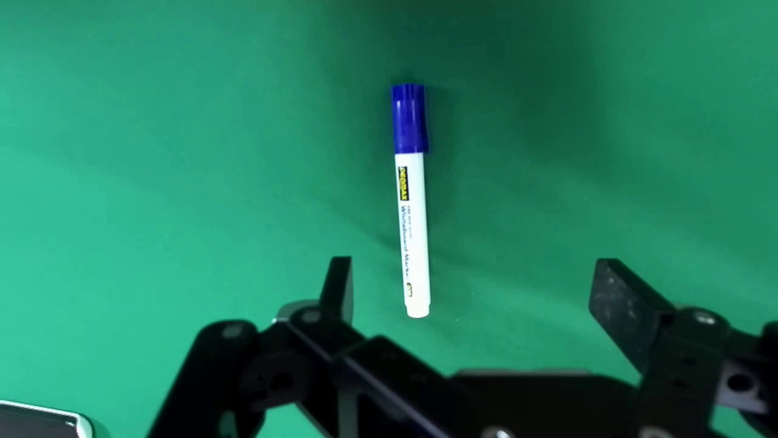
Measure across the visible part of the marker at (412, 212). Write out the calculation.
True size ≈ 13.3 cm
Opposite edges: (409, 84), (416, 318)
Apparent size = √((416 - 409)² + (318 - 84)²) = 234 px
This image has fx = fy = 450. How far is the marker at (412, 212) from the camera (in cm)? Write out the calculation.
Depth = focal length × true size / apparent size = 450 × 13.3 / 234 = 25.6 cm
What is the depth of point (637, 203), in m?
0.258
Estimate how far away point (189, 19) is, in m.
0.247
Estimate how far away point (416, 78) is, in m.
0.249
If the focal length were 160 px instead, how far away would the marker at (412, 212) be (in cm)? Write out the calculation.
Depth = focal length × true size / apparent size = 160 × 13.3 / 234 = 9.1 cm
